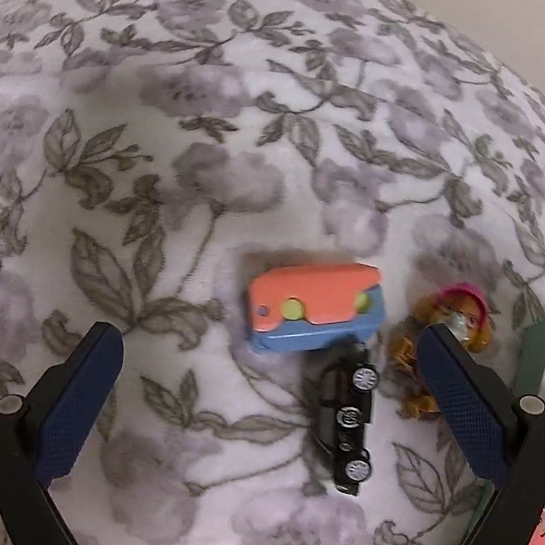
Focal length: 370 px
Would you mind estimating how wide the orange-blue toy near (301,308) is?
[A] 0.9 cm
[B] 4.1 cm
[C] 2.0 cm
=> B
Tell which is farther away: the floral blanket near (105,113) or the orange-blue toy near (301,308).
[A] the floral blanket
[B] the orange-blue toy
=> A
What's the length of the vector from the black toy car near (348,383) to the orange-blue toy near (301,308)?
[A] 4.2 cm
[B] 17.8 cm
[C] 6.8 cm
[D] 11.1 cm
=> A
